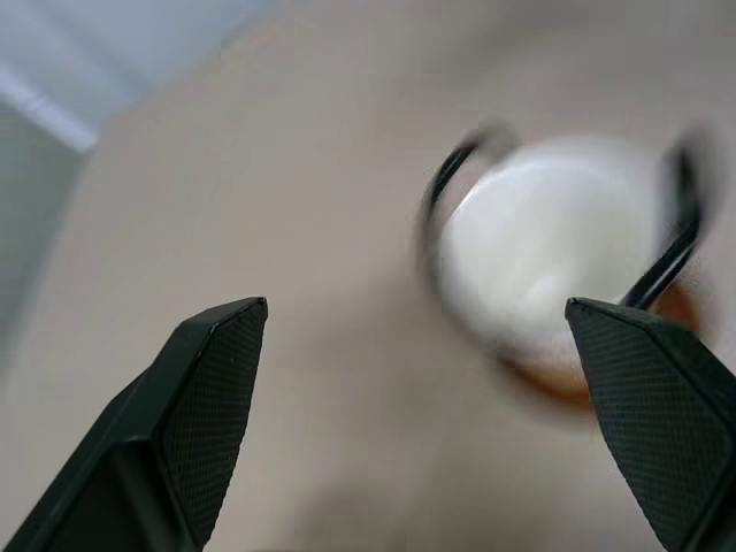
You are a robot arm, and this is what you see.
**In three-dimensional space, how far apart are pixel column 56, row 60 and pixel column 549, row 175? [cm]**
About 102.6 cm.

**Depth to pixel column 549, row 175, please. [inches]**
About 7.3 in.

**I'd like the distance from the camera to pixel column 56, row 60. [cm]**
About 86.0 cm.

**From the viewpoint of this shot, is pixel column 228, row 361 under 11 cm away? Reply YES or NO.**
YES.

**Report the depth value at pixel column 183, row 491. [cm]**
About 6.3 cm.

